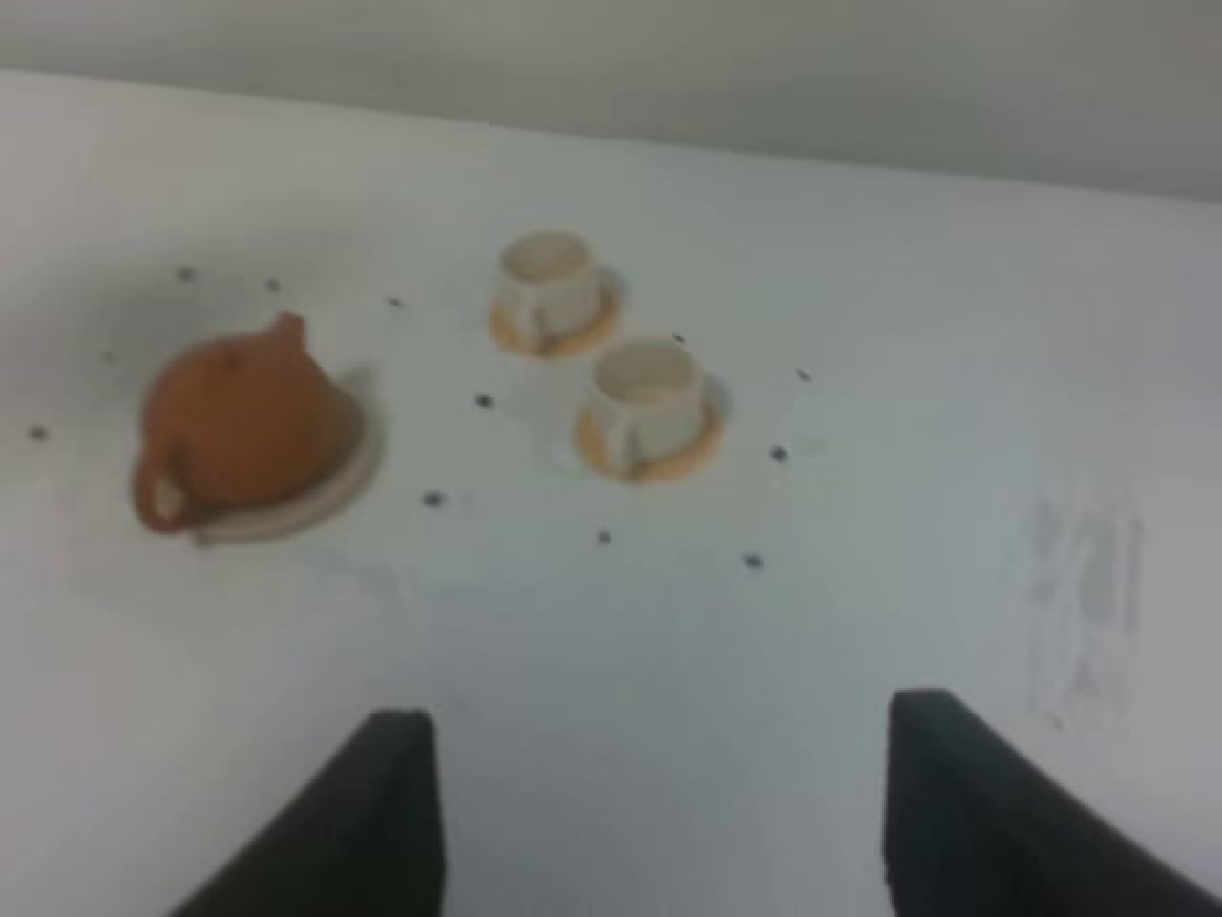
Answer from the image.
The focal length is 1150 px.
* **distance camera to the cups:** 58.0 centimeters.
* **the teapot physical width:** 10.1 centimeters.
* **viewer distance to the teapot:** 52.1 centimeters.
* **3D distance between the teapot @ (239, 426) and the cups @ (650, 392):** 19.7 centimeters.
